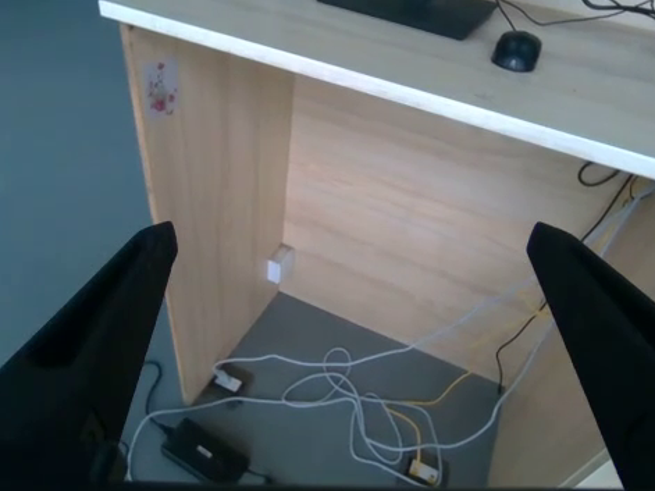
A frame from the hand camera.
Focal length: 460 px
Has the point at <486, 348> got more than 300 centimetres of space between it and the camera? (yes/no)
no
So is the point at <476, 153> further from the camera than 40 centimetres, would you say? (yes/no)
yes
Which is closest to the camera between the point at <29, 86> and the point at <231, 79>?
the point at <231, 79>
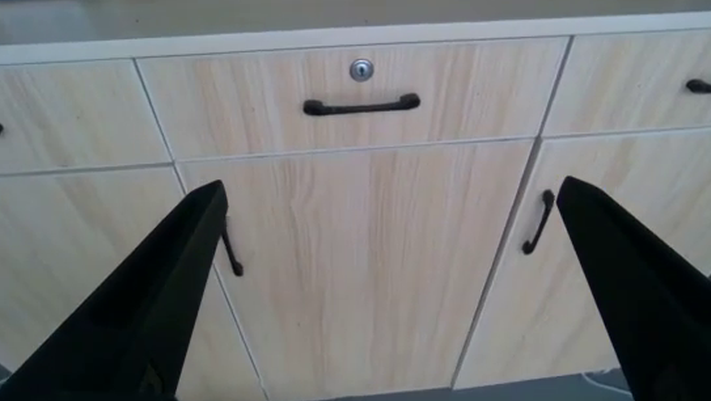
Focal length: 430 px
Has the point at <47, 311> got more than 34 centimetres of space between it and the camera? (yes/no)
yes
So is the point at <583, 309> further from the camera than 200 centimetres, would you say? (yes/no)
no
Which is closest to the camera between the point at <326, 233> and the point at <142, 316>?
the point at <142, 316>
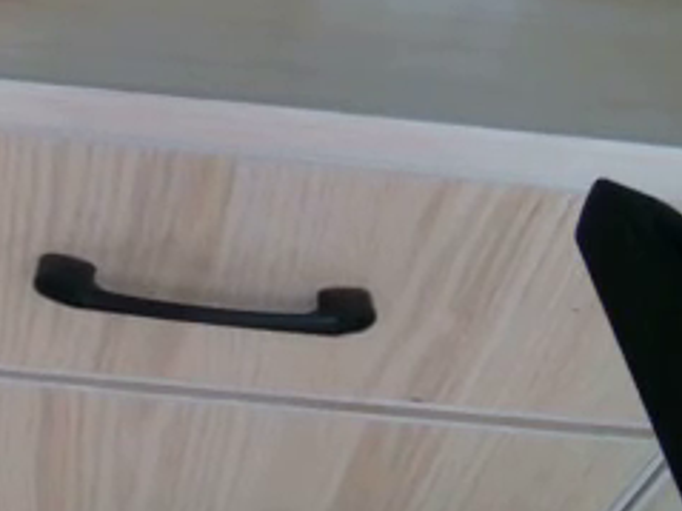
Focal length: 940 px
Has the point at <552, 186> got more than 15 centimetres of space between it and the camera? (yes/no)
yes
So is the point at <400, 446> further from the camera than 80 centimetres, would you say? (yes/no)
no
